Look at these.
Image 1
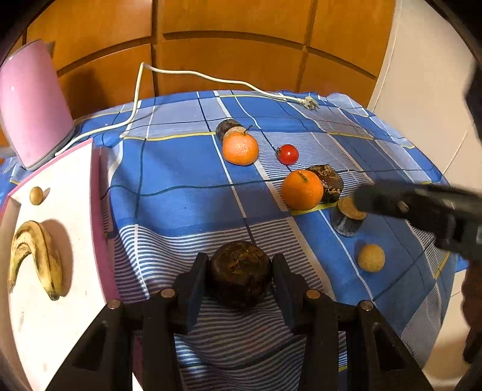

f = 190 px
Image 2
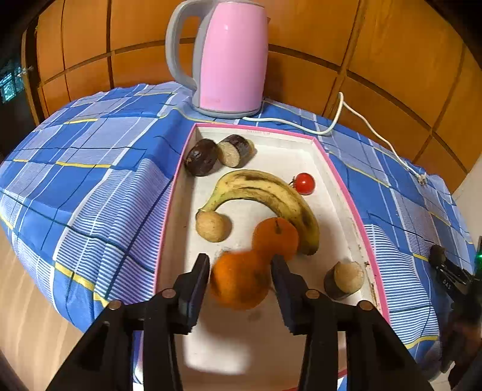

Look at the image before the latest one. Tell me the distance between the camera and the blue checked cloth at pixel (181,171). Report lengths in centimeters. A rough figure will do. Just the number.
19
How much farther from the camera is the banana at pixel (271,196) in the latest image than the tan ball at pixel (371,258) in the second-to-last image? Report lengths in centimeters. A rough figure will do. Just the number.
6
